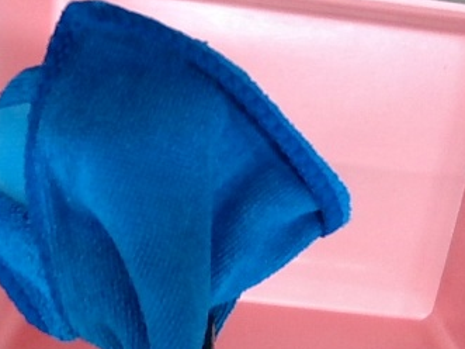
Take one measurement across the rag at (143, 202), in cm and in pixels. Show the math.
True span ≈ 9.2 cm
Edges: (53, 335), (237, 67)
Span in pixels = √((237 - 53)² + (335 - 67)²) = 325 px
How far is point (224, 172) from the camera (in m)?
0.148
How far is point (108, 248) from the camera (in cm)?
13.9
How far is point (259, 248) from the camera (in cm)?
15.1
